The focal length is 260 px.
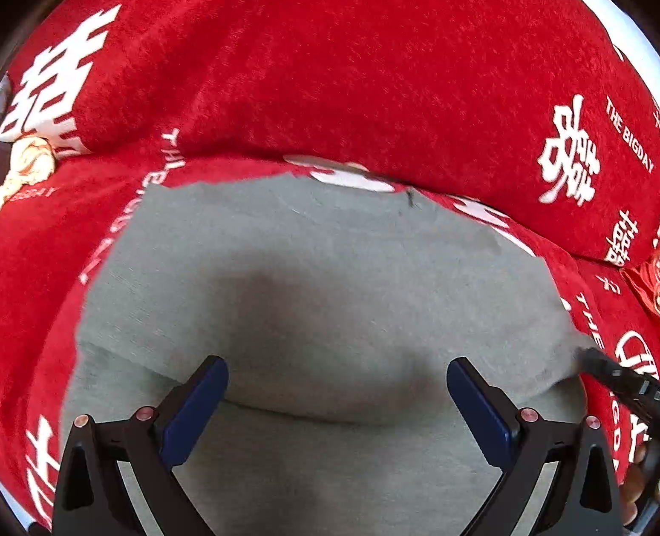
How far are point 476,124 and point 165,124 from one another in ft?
1.298

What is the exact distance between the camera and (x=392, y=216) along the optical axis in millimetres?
257

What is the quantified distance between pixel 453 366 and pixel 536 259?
0.850 ft

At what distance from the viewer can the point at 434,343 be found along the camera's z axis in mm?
163

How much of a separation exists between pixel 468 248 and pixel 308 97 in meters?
0.231

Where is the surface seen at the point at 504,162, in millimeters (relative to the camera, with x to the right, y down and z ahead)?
(230, -144, 273)

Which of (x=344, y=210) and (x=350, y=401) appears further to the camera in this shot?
(x=344, y=210)

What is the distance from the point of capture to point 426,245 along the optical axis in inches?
9.17

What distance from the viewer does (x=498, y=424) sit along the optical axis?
0.059m

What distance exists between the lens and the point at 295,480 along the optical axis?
0.098 meters

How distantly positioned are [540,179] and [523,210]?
6.9cm

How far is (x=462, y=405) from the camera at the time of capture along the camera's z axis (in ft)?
0.285

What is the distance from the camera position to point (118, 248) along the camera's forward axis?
0.163 meters

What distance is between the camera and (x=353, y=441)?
0.379 feet

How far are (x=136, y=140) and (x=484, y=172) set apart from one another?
1.618 feet

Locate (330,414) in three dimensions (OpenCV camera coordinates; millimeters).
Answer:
(0, 77, 123)

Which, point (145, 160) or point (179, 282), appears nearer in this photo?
point (179, 282)

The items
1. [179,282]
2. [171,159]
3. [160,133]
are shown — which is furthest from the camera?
[171,159]

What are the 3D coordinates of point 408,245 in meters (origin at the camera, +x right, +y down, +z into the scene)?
(0.070, -0.020, 0.228)

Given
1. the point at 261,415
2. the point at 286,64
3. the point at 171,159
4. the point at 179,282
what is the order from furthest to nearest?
the point at 171,159
the point at 286,64
the point at 179,282
the point at 261,415

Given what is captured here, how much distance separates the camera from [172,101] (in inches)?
9.42

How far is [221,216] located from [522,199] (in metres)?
0.406

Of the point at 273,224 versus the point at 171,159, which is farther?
the point at 171,159
